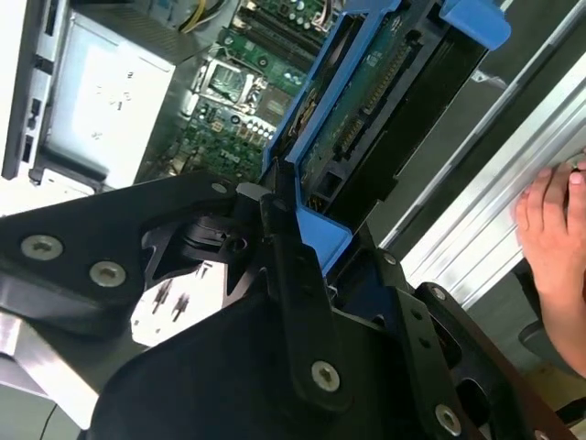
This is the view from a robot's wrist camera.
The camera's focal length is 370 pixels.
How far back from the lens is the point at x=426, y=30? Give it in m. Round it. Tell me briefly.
Around 0.11 m.
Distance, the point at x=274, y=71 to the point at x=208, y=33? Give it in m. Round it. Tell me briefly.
It's about 0.08 m.
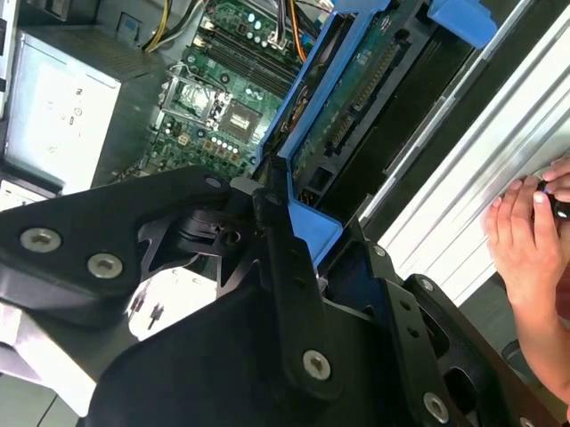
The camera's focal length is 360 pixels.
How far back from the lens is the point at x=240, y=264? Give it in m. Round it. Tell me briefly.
Around 0.10 m.
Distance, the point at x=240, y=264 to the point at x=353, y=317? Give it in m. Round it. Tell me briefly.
It's about 0.04 m.
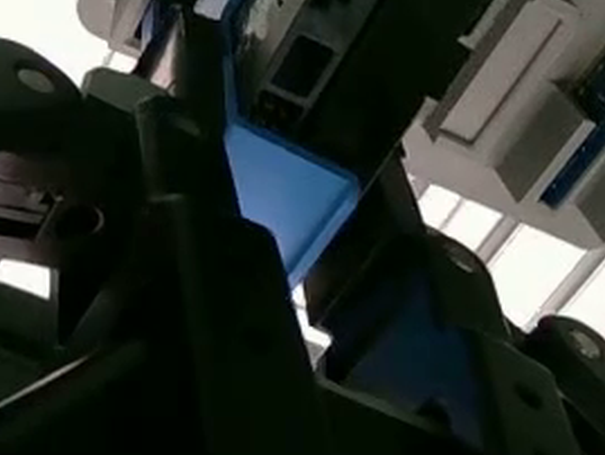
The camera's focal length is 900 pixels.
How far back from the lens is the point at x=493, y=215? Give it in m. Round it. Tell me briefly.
Around 0.33 m.
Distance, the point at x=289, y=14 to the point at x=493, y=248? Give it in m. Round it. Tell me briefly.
It's about 0.24 m.
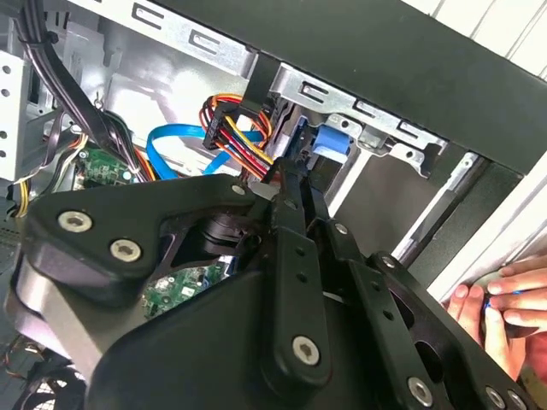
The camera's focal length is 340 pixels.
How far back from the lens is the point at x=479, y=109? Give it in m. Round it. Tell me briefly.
Around 0.14 m.
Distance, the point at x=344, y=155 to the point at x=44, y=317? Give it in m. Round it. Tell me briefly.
It's about 0.13 m.
